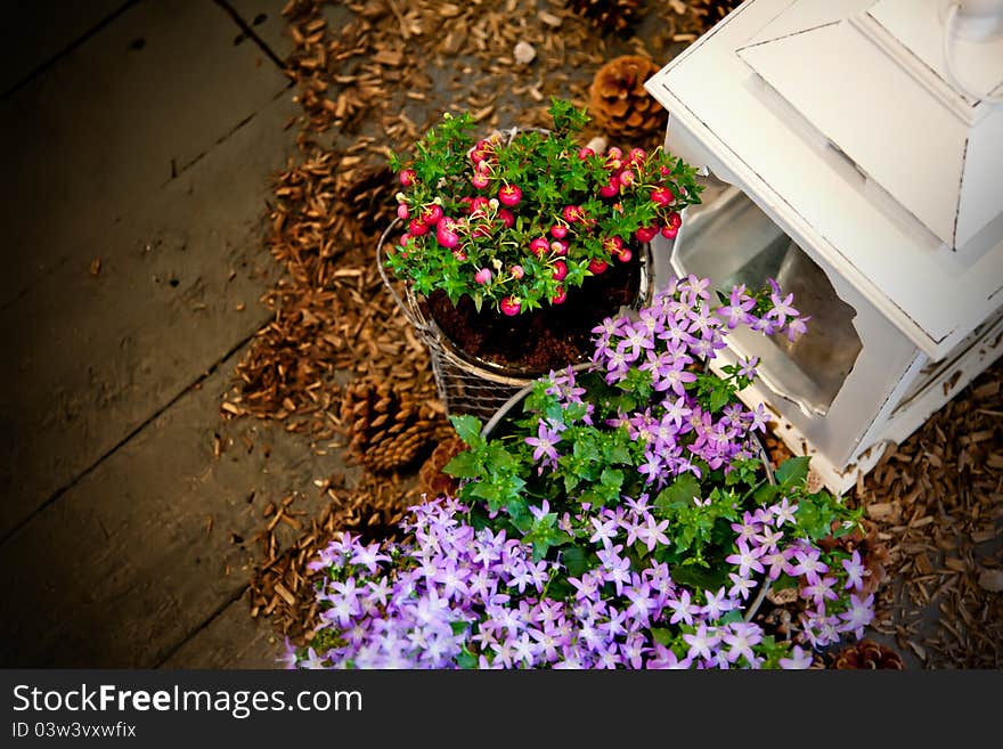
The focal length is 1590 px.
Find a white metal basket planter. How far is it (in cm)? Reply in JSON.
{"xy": [470, 369], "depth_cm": 91.5}
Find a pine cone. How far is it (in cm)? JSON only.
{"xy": [384, 425], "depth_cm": 107.7}
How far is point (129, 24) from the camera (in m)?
1.20
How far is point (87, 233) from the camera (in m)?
1.16
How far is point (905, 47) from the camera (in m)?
0.78
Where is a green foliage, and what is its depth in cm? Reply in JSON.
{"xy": [533, 210], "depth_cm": 87.9}
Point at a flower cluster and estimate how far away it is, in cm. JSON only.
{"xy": [609, 523], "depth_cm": 79.6}
